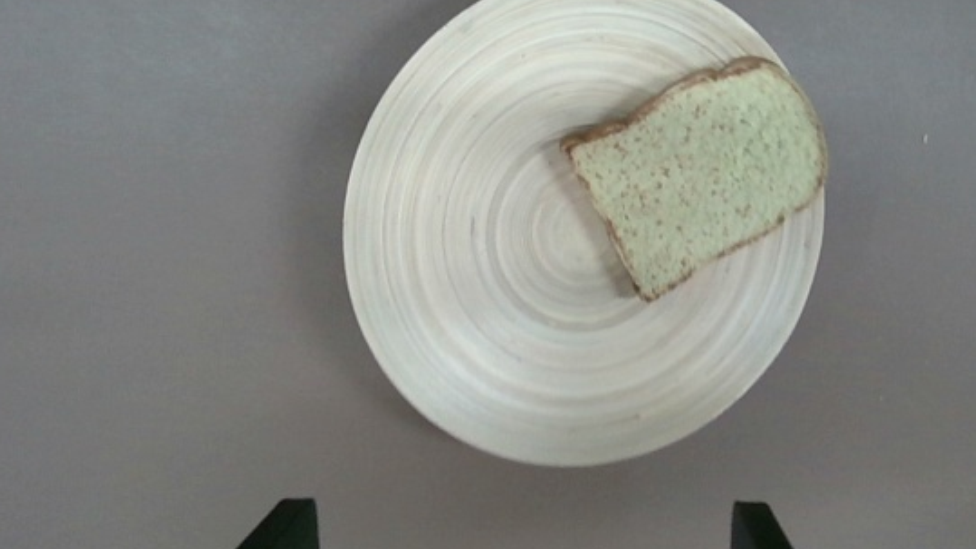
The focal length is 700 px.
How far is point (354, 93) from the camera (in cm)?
40.8
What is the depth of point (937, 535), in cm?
62.6
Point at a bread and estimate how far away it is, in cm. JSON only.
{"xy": [721, 156], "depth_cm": 42.9}
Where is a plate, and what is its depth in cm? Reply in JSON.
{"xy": [500, 314], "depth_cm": 45.1}
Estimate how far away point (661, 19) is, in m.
0.406
